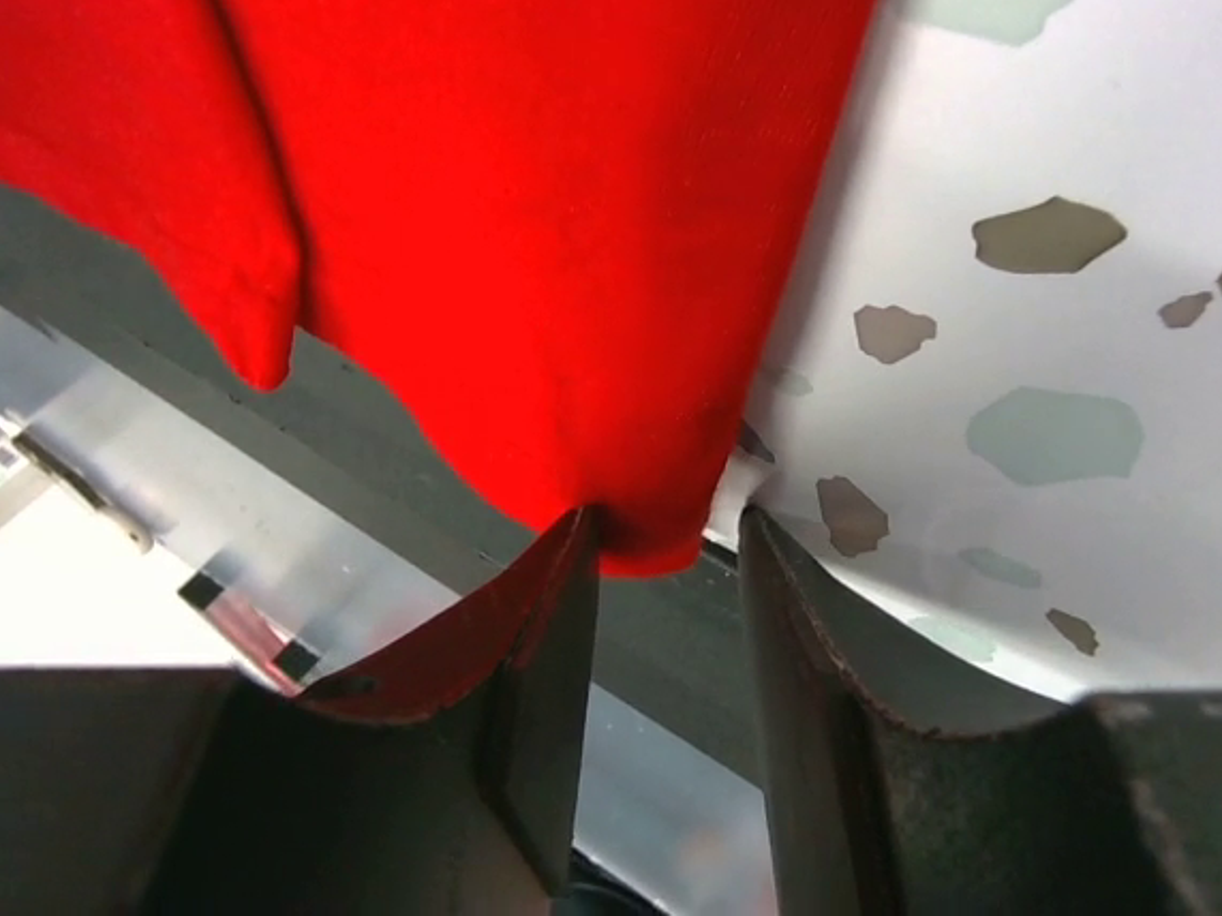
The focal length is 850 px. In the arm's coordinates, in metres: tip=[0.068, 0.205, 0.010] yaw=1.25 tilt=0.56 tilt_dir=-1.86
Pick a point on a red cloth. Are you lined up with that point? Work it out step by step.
Red cloth: pixel (491, 135)
Where the gripper would land: (668, 516)
Error right in the image ~ -0.028 m
Error up in the image ~ 0.065 m
Image right, in the arm's axes = (cos(yaw), sin(yaw)) = (cos(1.25), sin(1.25)) = (0.315, 0.949)
Image up, in the arm's axes = (-sin(yaw), cos(yaw)) = (-0.949, 0.315)
Move = error right * image right + error up * image up = -0.028 * (0.315, 0.949) + 0.065 * (-0.949, 0.315) = (-0.071, -0.006) m
New position = tip + move = (0.068, 0.205) + (-0.071, -0.006) = (-0.003, 0.199) m
Length of the move = sqrt((-0.071)**2 + (-0.006)**2) = 0.071 m
Lined up (within 0.02 m)? 0.071 >= 0.02, so no
